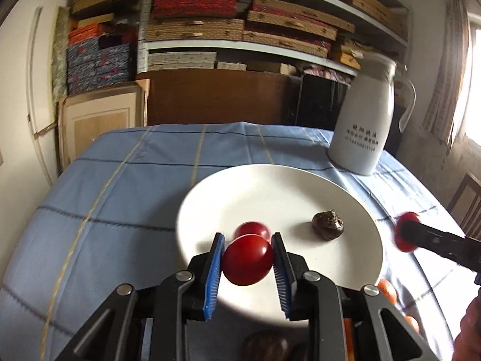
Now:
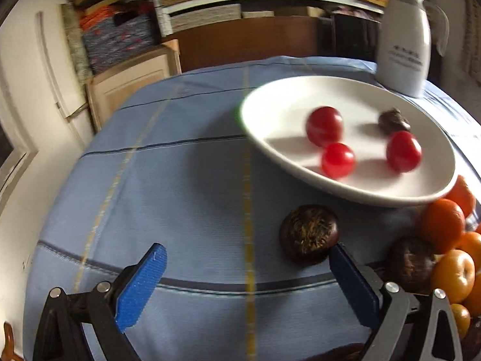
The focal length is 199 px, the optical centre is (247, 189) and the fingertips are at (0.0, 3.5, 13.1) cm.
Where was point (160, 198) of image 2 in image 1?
[109, 281]
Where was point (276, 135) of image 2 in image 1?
[210, 240]
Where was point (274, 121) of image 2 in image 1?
[211, 221]
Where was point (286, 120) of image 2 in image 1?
[226, 219]
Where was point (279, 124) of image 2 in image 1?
[218, 223]
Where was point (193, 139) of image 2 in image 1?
[140, 224]
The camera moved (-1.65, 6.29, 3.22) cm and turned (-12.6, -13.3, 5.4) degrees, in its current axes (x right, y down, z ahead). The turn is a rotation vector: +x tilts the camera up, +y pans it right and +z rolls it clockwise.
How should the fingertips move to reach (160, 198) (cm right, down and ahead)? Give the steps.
In image 1: (109, 281)
Lens distortion: too large to triangulate
Estimated depth ≈ 17.6 cm
Right of the camera ≈ -8.2 cm
Down from the camera ≈ 0.8 cm
From the fingertips = (right, down, depth) - fingertips = (-8.2, 0.8, 17.6) - (0.0, 3.5, 13.1) = (-8.2, -2.7, 4.5) cm
Between the fingers? no
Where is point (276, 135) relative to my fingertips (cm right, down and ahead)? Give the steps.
In image 1: (210, 240)
Lens distortion: small
Corrected for the turn = (210, 240) rotated by (12.6, 13.3, -5.4) degrees = (260, 196)
Shift in y = 196 - 135 = 61 px
Pixels from centre = 196 - 189 = 7 px
Depth = (focal length × move down - pixels from centre × move ahead) / shift = (199 × 6.29 - 7 × 3.22) / 61 = (1251.71 - 22.54) / 61 = 1229.17 / 61 = 20.2 cm
Right of the camera ≈ 3.1 cm
Down from the camera ≈ -5.7 cm
From the fingertips = (right, down, depth) - fingertips = (3.1, -5.7, 20.2) - (0.0, 3.5, 13.1) = (3.1, -9.2, 7.1) cm
Between the fingers? no
